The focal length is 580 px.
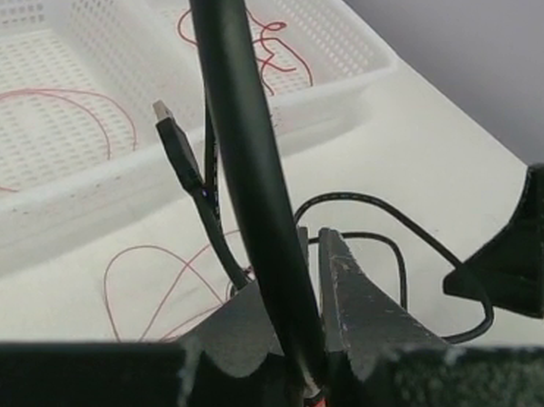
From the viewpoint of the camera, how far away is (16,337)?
484 mm

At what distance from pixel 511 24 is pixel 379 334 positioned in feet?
2.720

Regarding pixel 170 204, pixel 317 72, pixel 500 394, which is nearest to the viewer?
pixel 500 394

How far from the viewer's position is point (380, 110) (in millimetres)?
786

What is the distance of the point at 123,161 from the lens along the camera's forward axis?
19.19 inches

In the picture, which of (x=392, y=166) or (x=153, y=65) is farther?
(x=392, y=166)

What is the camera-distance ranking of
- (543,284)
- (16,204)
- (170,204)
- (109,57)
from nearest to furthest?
(543,284), (16,204), (170,204), (109,57)

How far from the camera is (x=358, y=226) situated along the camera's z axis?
25.30 inches

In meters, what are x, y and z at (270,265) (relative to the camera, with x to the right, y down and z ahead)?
(0.000, 0.009, 0.080)

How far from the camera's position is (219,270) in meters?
0.566

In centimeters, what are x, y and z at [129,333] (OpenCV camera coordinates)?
(-12.0, 11.0, 50.7)

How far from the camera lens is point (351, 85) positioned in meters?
0.629

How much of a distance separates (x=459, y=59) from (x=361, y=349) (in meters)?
0.886

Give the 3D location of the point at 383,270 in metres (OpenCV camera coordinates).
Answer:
(0.120, 0.071, 0.611)

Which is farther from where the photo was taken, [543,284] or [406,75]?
[406,75]

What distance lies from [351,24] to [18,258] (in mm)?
473

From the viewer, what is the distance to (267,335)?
0.272 feet

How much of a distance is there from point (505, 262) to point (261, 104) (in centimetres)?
35.4

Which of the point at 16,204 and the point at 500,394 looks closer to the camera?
the point at 500,394

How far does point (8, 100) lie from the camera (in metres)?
0.634

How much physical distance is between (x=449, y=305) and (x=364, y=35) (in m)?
0.348

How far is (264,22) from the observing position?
83.0 cm

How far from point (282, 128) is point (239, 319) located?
0.596 metres
